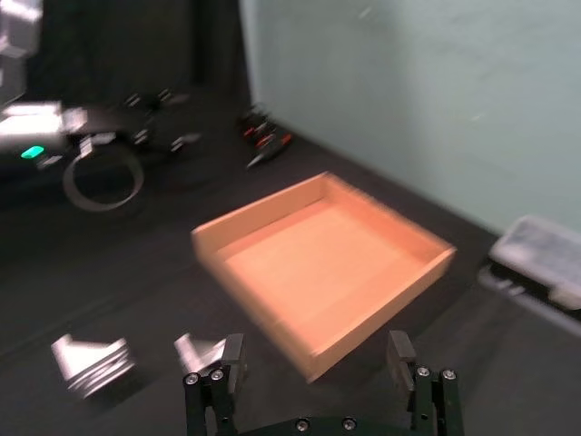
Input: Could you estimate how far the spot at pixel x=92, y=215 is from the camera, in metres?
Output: 0.466
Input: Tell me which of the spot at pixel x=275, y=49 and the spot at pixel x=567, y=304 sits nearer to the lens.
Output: spot at pixel x=567, y=304
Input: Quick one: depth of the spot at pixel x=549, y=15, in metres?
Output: 0.547
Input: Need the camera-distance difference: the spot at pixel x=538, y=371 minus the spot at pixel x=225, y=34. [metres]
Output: -0.692
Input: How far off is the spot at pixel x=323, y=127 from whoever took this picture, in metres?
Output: 1.021
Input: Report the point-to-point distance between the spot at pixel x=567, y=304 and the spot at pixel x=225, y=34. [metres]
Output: 1.005
